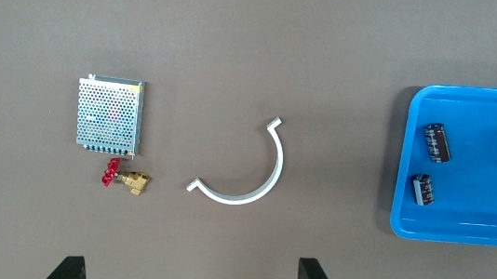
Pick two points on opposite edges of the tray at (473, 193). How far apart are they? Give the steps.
True size ≈ 26.6 cm
Opposite edges: (449, 242), (456, 87)
Apparent size = √((456 − 449)² + (242 − 87)²) = 155 px
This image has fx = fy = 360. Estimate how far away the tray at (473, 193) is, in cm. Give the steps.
Distance from the camera = focal length × true size ÷ apparent size = 360 × 26.6 ÷ 155 = 61.8 cm
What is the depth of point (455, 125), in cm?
60.3
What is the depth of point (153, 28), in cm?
59.6
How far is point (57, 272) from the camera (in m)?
0.13
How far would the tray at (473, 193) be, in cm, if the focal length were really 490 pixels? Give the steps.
Distance from the camera = focal length × true size ÷ apparent size = 490 × 26.6 ÷ 155 = 84.1 cm
